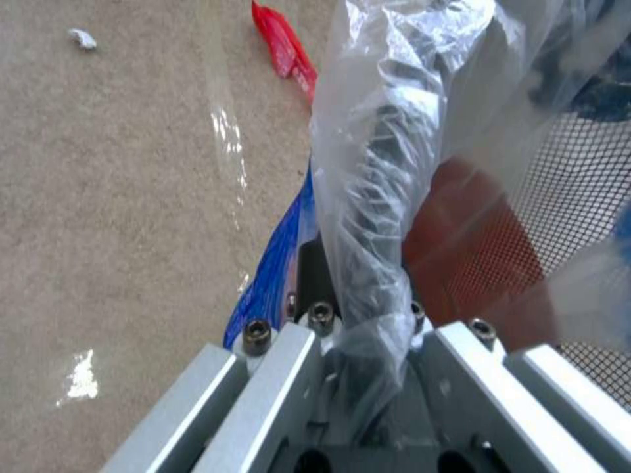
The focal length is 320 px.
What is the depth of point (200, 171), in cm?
50.0
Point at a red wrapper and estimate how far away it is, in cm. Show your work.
Position in the image: (286, 46)
Edge pixels: (271, 56), (299, 41)
Size in pixels = √((299 − 271)² + (56 − 41)²) = 32 px
Real size ≈ 5.9 cm
Distance = focal length × real size / size in pixels = 320 × 5.9 / 32 = 59.0 cm
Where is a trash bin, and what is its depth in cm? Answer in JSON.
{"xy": [473, 263], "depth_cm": 21.6}
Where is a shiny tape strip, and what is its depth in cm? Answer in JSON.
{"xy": [226, 140], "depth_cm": 53.5}
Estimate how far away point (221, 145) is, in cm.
52.9
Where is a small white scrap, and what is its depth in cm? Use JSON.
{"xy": [82, 39], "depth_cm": 49.5}
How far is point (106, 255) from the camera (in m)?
0.410
